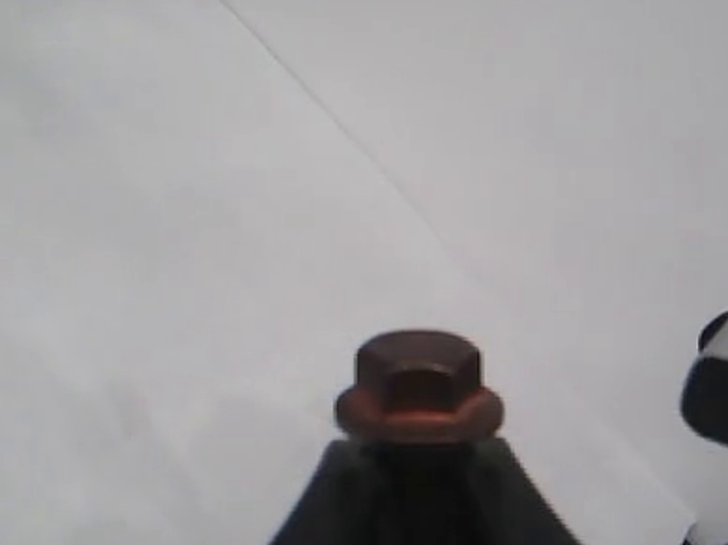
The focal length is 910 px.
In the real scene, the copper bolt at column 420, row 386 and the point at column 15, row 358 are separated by 36.7 centimetres, point to point.
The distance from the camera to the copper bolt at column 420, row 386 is 11.0 centimetres.
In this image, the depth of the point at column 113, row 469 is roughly 42.9 centimetres.
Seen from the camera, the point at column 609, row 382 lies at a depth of 68.3 centimetres.
